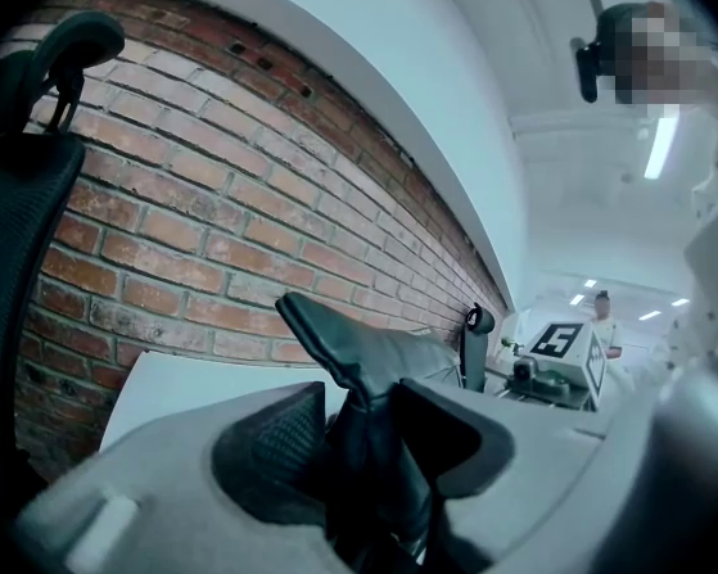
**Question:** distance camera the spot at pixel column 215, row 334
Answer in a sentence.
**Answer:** The spot at pixel column 215, row 334 lies at roughly 12.8 inches from the camera.

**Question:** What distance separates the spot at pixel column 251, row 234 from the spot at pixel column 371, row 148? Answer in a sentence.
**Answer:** A straight line from the spot at pixel column 251, row 234 to the spot at pixel column 371, row 148 would be 15.9 inches long.

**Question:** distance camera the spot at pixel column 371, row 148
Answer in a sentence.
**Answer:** Along the camera's viewing axis, the spot at pixel column 371, row 148 is 18.9 inches out.

